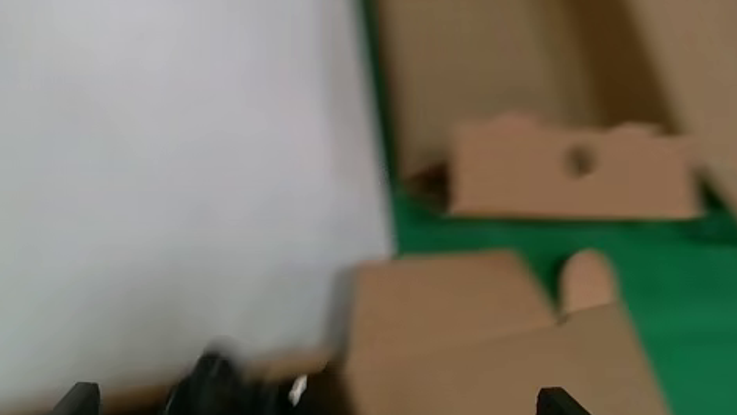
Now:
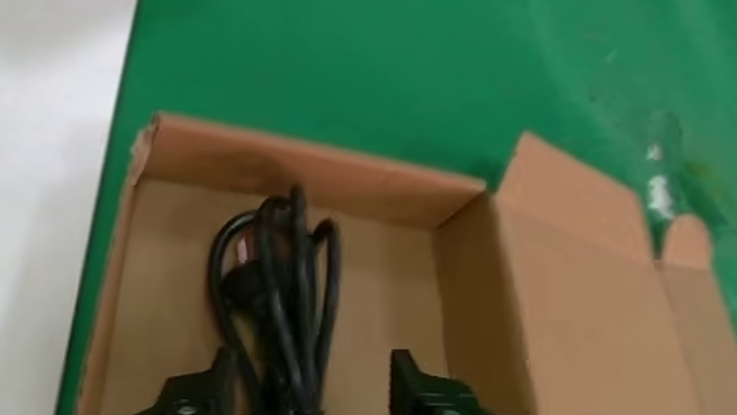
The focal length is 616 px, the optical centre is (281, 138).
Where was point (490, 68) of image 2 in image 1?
out of view
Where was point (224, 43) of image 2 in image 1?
out of view
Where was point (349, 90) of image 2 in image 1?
out of view
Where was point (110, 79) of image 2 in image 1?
out of view
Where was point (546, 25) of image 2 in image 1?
out of view
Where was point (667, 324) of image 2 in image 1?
out of view
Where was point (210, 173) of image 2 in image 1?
out of view
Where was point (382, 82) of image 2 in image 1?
out of view
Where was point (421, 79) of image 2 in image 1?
out of view
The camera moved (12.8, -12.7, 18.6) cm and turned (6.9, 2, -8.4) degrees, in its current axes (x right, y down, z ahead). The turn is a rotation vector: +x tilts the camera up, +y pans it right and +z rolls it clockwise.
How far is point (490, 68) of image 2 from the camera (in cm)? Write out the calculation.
Match in image 1: out of view, so can't triangulate
Depth by eye: about 44.0 cm
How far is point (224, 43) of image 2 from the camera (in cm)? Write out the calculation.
Match in image 1: out of view, so can't triangulate
Depth by eye: about 36.4 cm
